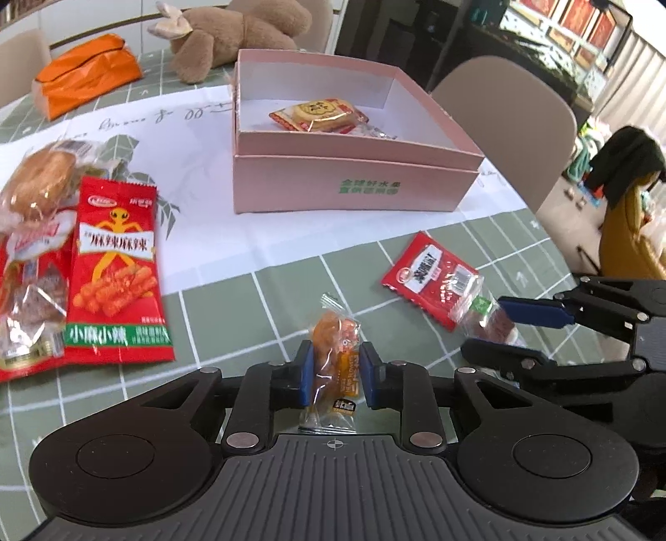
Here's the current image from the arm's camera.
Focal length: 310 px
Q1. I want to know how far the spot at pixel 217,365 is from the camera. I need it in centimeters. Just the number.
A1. 15.7

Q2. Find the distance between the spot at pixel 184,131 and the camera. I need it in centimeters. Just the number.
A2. 26.5

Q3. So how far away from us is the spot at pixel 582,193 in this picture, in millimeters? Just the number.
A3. 2209

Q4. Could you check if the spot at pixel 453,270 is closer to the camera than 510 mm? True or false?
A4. True.

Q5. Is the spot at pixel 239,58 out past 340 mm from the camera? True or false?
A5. False.

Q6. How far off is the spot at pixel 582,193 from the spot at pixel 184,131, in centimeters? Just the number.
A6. 326.5

